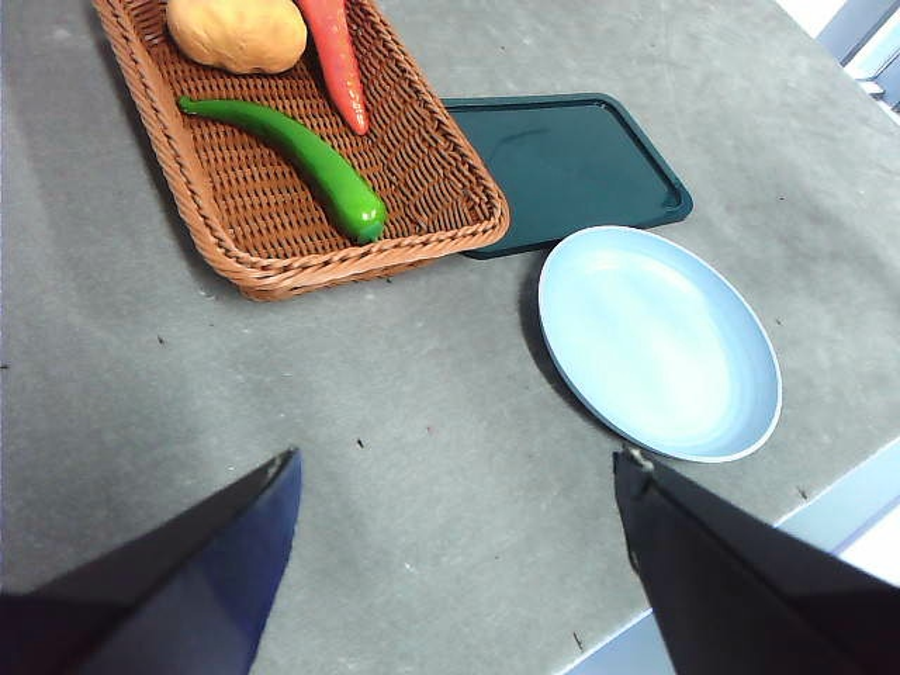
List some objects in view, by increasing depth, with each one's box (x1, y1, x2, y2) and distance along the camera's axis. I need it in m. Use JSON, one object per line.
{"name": "green chili pepper", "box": [177, 96, 387, 245], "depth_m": 0.396}
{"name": "brown wicker basket", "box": [94, 0, 509, 300], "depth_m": 0.406}
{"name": "yellow potato", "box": [166, 0, 307, 73], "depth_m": 0.422}
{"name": "red chili pepper", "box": [297, 0, 368, 135], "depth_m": 0.454}
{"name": "light blue plate", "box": [539, 226, 782, 463], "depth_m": 0.484}
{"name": "dark green tray", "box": [444, 94, 692, 259], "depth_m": 0.557}

